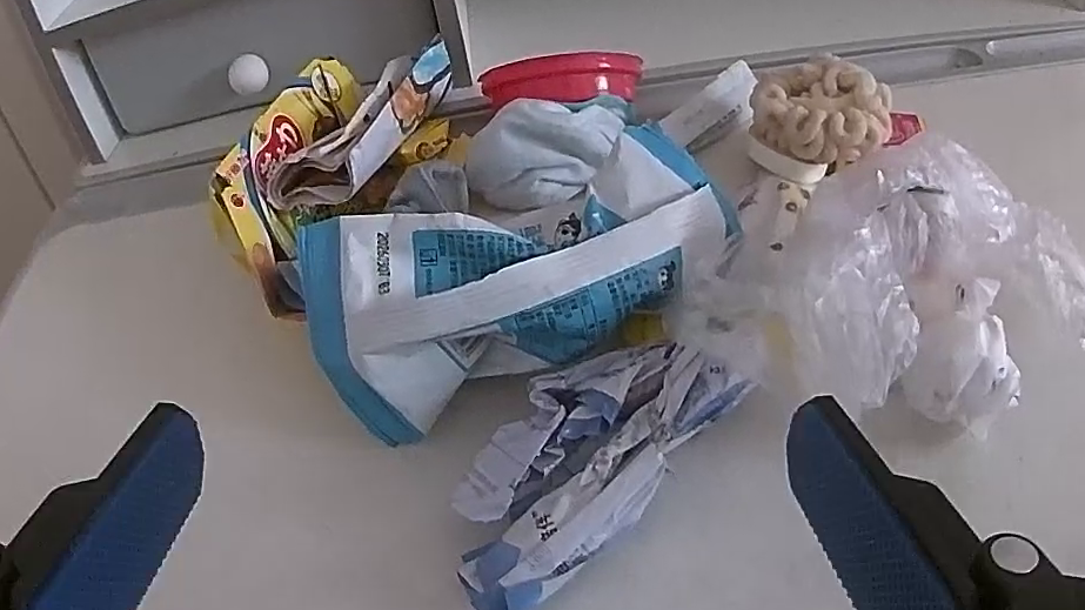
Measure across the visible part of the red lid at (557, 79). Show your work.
Real span: about 8.0 cm
Edges: (478, 83), (642, 76)
Span in pixels = sqrt((642 - 478)^2 + (83 - 76)^2) = 164 px
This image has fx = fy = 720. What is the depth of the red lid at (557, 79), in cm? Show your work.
Distance from the camera = focal length * real span / span in pixels = 720 * 8.0 / 164 = 35.1 cm
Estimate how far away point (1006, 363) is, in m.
0.190
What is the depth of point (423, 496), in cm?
23.3
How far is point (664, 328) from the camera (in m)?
0.231
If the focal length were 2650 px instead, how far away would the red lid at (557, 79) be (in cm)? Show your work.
Distance from the camera = focal length * real span / span in pixels = 2650 * 8.0 / 164 = 129.3 cm
